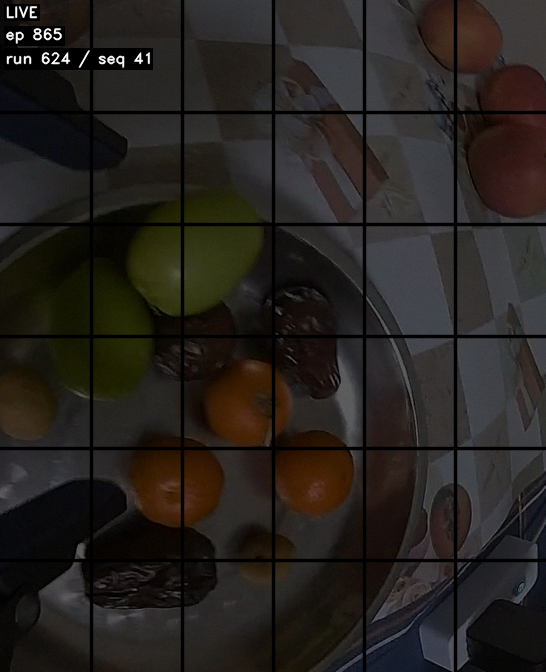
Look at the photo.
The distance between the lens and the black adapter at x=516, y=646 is 0.212 metres.
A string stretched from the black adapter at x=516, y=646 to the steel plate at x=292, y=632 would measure 0.154 metres.
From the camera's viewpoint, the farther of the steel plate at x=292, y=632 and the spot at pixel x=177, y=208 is the steel plate at x=292, y=632.
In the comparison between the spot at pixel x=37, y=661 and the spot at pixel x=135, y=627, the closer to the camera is the spot at pixel x=37, y=661.
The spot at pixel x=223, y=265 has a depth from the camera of 0.149 metres.
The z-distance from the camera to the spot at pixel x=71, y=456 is 0.167 metres.
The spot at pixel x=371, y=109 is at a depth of 0.257 metres.
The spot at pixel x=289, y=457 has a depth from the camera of 0.194 metres.
